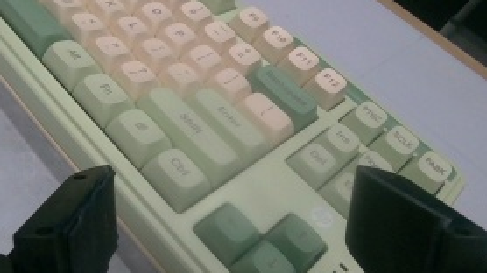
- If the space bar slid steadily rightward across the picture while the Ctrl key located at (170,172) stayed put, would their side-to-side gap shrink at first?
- Yes.
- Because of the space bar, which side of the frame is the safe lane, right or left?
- Right.
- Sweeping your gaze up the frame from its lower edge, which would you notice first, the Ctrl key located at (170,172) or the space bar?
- The Ctrl key.
